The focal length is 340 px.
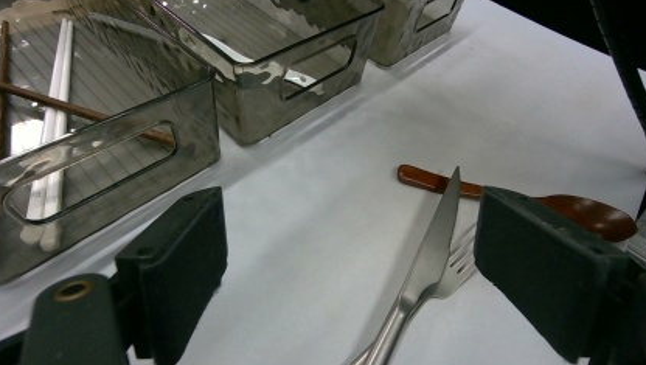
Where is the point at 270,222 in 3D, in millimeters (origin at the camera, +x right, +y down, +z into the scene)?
(-35, 28, 230)

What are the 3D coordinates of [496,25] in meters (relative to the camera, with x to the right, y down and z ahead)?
(0.240, -0.218, 0.463)

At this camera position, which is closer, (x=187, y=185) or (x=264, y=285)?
(x=264, y=285)

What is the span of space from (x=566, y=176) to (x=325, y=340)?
265 millimetres

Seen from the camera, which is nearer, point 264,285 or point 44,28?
point 264,285

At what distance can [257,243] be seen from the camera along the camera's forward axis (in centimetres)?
22.0

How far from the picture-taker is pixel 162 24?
243mm

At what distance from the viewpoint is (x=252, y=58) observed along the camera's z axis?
332 millimetres

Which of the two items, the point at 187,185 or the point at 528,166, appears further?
the point at 528,166

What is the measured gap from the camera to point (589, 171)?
31.2 centimetres

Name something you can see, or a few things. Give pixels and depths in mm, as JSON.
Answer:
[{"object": "knife", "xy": [426, 255], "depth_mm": 217}]

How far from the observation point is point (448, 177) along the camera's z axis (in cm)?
27.1

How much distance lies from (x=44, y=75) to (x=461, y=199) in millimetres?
356

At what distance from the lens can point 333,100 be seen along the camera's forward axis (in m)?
0.32

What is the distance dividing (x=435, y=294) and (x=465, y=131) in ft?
0.56

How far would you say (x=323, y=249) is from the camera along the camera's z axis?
22.5 cm

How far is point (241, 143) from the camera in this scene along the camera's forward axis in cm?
26.3

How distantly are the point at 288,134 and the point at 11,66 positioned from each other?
23.6cm
